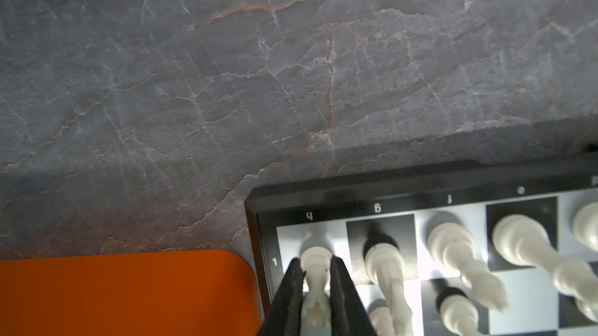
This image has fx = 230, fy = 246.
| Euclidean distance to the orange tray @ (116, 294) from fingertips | 8.9cm |
